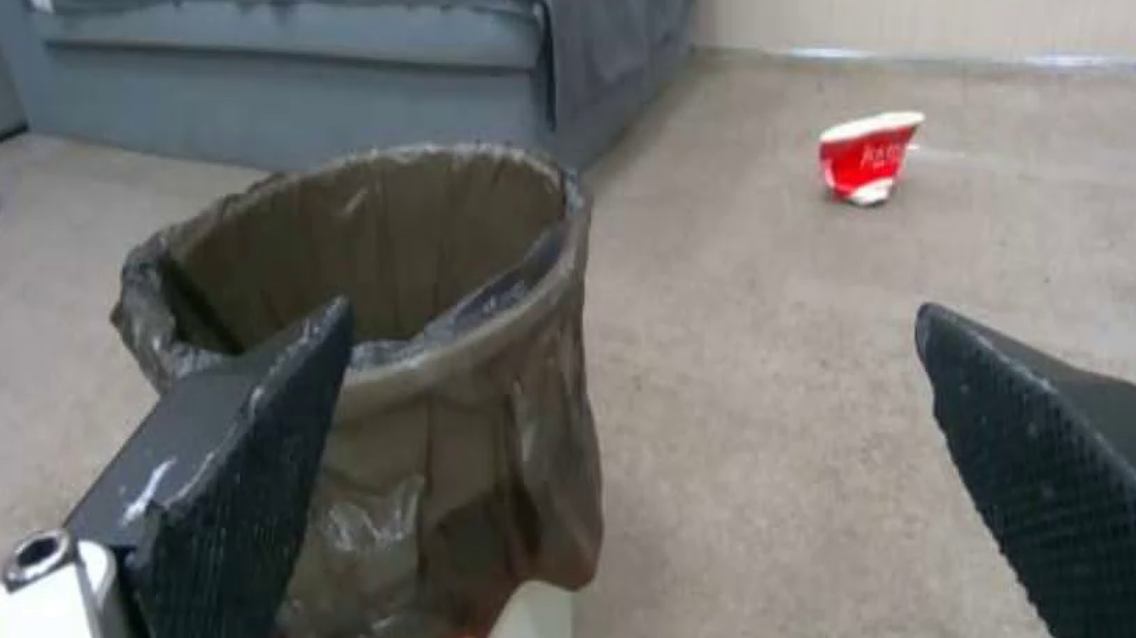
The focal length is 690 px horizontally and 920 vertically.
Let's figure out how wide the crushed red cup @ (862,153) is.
~11.9 centimeters.
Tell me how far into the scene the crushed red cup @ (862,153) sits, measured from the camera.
~93.6 centimeters.
